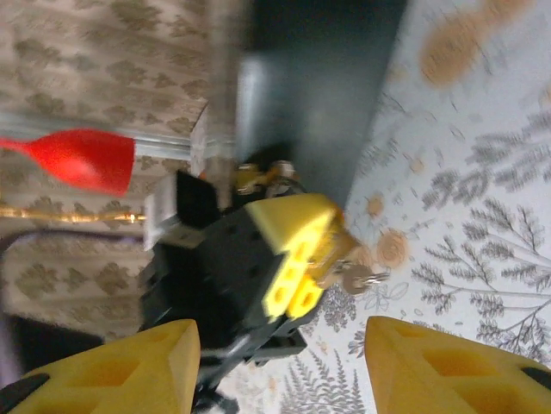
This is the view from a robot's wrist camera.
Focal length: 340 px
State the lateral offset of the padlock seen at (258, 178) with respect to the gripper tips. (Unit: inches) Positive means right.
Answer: -0.5
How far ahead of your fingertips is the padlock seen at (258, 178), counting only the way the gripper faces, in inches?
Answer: 4.9
